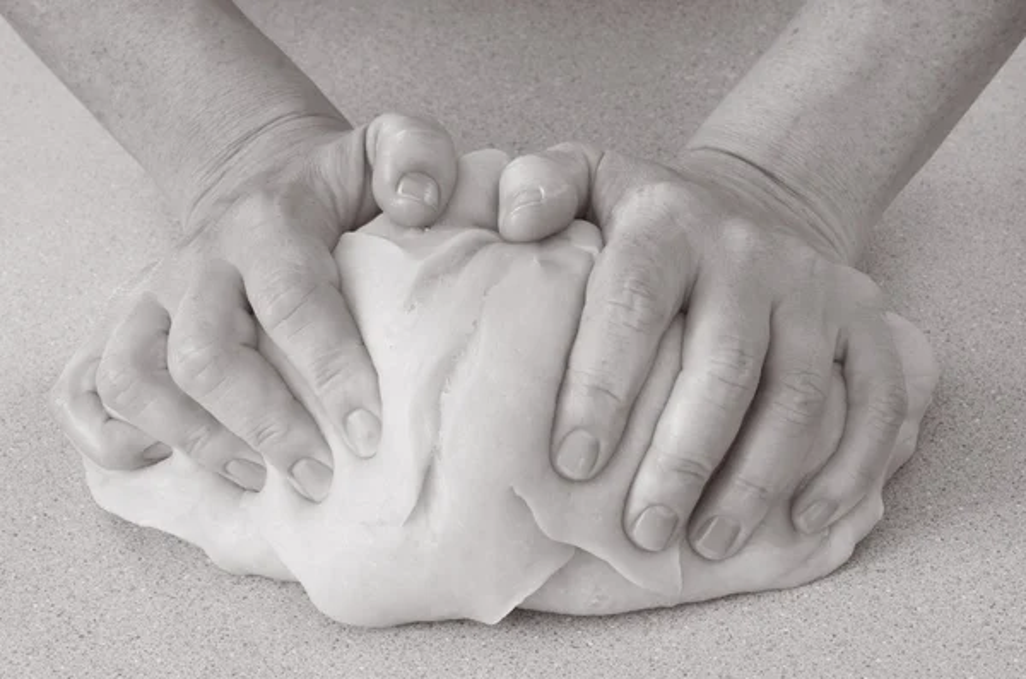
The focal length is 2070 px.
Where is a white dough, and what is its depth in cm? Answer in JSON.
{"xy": [476, 455], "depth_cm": 59.2}
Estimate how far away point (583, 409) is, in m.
0.593
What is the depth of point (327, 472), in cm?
61.8
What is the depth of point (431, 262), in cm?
62.3
